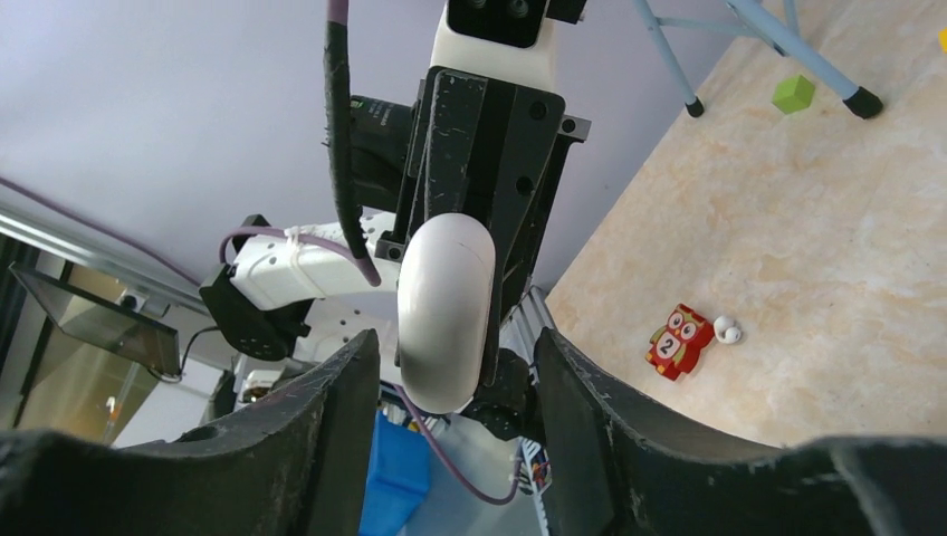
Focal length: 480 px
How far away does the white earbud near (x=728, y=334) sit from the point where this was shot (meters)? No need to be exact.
0.44 m
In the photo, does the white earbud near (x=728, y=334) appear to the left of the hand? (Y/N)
N
